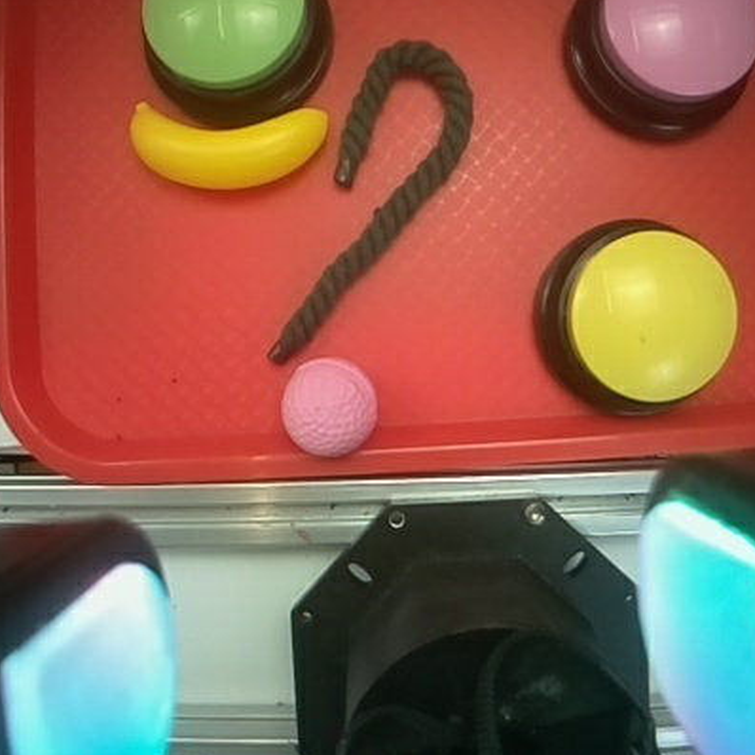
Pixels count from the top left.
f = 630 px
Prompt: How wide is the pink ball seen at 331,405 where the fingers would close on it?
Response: About 4.0 centimeters

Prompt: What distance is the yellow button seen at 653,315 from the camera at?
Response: About 25.9 centimeters

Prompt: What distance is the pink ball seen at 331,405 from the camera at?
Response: About 25.7 centimeters

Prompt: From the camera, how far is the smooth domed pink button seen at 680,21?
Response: About 26.7 centimeters

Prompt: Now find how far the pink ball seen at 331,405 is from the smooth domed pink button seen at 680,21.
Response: About 22.5 centimeters

